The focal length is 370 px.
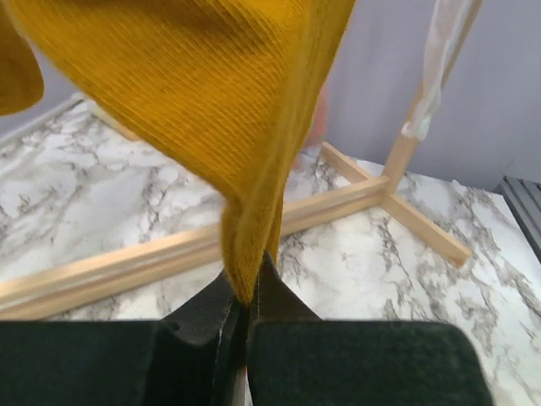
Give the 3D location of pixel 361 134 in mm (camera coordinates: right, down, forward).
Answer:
(154, -115, 629)

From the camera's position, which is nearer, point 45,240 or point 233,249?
point 233,249

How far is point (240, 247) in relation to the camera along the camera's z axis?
0.091m

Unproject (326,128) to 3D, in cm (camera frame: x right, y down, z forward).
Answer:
(9.6, -12.7, 63.5)

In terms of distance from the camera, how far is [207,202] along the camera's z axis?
455 millimetres

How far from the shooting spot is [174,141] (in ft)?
0.242

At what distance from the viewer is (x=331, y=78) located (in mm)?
588

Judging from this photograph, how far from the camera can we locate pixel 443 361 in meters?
0.031

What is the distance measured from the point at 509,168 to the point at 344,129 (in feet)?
0.954

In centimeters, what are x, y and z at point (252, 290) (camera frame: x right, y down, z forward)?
(-0.5, 2.3, 9.9)

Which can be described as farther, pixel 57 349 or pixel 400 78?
pixel 400 78

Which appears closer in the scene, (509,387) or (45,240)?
(509,387)

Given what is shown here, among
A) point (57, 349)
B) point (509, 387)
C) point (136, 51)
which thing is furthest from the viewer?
point (509, 387)

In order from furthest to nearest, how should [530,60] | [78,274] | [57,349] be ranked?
[530,60] → [78,274] → [57,349]

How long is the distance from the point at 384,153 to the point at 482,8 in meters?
0.244

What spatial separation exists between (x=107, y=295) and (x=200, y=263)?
8.8cm

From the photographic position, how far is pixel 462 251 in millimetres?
427

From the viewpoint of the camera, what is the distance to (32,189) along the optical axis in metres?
0.417

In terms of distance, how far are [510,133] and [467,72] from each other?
132mm

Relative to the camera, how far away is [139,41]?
0.071 metres

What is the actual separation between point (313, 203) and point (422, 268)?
5.84 inches

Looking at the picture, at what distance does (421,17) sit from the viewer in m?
0.522
